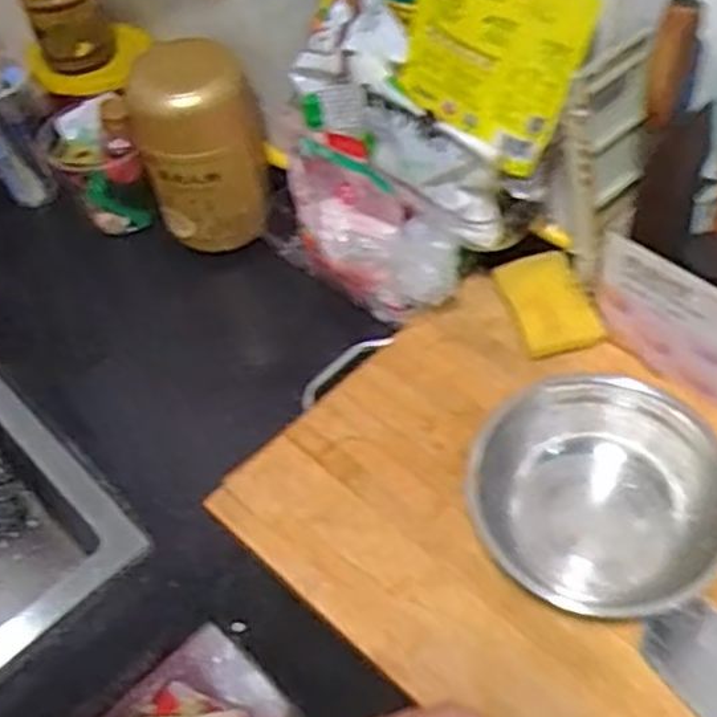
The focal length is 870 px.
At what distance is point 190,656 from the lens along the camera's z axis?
0.690m

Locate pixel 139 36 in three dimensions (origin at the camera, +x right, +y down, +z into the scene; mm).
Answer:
(-208, -307, 833)

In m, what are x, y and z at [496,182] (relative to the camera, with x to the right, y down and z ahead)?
(0.108, -0.138, 0.675)

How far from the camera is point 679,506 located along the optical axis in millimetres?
592

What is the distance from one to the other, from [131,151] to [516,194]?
1.154 feet

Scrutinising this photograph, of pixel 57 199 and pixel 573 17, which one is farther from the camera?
pixel 57 199

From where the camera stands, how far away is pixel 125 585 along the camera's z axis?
67.2cm

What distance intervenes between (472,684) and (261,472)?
22.6cm

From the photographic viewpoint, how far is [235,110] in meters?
0.778

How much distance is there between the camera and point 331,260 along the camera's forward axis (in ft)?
2.497

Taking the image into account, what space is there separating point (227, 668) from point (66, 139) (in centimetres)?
50.9

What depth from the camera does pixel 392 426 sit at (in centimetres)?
70.7

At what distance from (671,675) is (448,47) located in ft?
1.549

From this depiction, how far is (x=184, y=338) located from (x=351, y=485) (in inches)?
12.68

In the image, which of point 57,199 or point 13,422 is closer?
point 13,422

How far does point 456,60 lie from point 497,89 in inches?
1.67

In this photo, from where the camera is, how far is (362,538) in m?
0.655

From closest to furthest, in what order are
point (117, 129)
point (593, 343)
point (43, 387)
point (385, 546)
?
1. point (385, 546)
2. point (593, 343)
3. point (117, 129)
4. point (43, 387)

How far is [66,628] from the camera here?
0.658m

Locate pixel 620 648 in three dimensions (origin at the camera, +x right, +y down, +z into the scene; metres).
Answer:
(0.176, 0.195, 0.583)

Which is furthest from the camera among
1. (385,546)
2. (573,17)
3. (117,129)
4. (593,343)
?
(117,129)

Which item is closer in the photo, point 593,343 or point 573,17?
point 573,17

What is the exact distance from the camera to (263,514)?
26.51 inches
